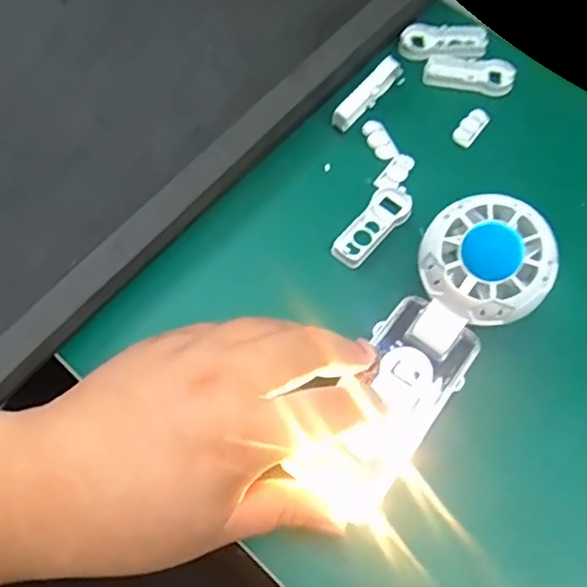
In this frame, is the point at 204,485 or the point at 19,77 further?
the point at 19,77

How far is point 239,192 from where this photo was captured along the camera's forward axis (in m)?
0.372

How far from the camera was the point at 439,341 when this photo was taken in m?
0.306

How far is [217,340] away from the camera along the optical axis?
0.829 ft

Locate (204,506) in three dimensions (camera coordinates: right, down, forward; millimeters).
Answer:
(-33, 78, 229)

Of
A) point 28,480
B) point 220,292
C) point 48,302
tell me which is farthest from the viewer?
point 220,292

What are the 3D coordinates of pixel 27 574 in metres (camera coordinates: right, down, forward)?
(-0.101, 0.106, 0.236)

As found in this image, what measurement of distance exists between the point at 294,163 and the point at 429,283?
0.403 ft

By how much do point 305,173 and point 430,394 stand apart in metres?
0.158

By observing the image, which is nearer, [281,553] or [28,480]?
[28,480]

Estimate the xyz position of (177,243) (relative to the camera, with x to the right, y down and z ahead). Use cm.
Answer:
(-6.6, -2.9, 35.7)

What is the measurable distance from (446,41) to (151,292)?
10.10 inches

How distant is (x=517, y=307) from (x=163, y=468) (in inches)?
6.99

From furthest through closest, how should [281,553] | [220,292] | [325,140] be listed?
[325,140] → [220,292] → [281,553]

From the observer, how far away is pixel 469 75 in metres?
0.406

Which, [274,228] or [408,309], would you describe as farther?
[274,228]

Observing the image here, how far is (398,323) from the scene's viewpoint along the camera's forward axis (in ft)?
1.018

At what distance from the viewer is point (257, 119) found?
360 millimetres

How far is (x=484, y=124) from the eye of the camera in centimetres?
39.2

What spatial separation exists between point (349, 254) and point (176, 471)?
0.544 ft

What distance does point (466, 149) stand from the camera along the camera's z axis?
386 millimetres

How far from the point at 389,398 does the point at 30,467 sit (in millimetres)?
156

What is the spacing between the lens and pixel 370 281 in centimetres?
35.0
